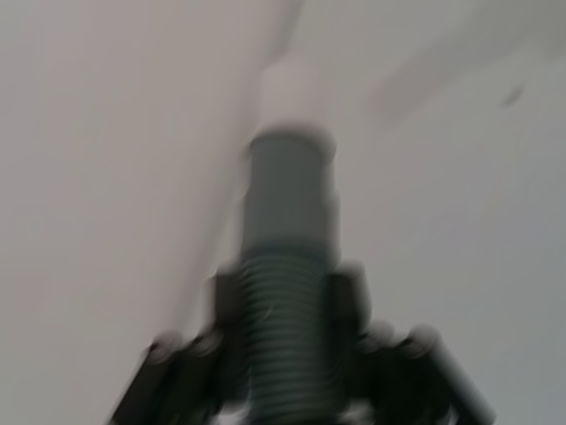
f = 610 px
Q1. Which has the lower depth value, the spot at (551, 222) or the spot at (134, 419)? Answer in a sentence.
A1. Between the spot at (551, 222) and the spot at (134, 419), the one closer to the camera is the spot at (134, 419).

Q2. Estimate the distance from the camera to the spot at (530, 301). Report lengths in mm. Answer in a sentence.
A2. From the lens, the spot at (530, 301) is about 229 mm away.

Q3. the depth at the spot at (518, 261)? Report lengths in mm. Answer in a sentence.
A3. The camera is separated from the spot at (518, 261) by 239 mm.

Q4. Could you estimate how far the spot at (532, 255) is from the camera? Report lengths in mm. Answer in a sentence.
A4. The z-distance from the camera to the spot at (532, 255) is 237 mm.

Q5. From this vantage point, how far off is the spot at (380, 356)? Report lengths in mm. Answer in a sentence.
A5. Seen from the camera, the spot at (380, 356) lies at a depth of 140 mm.

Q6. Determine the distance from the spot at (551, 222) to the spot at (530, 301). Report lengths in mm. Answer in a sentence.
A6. The segment joining the spot at (551, 222) and the spot at (530, 301) has a length of 33 mm.

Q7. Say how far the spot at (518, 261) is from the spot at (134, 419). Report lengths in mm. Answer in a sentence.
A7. In the real scene, the spot at (518, 261) and the spot at (134, 419) are separated by 169 mm, point to point.

